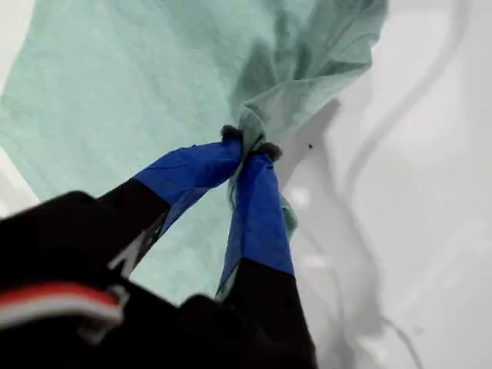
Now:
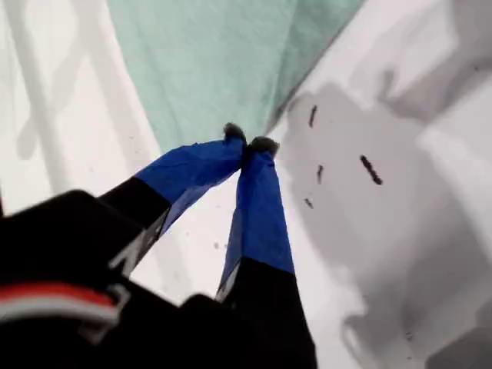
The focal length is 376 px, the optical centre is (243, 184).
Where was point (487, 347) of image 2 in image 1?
out of view
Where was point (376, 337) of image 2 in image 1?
out of view
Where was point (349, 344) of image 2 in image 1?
out of view
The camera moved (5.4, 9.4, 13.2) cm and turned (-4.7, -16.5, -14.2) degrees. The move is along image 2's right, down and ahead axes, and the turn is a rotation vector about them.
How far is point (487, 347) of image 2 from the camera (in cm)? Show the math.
Match in image 1: out of view, so can't triangulate
Depth by eye ≈ 15.8 cm
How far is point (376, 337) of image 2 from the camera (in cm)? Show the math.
Match in image 1: out of view, so can't triangulate
Depth by eye ≈ 19.2 cm
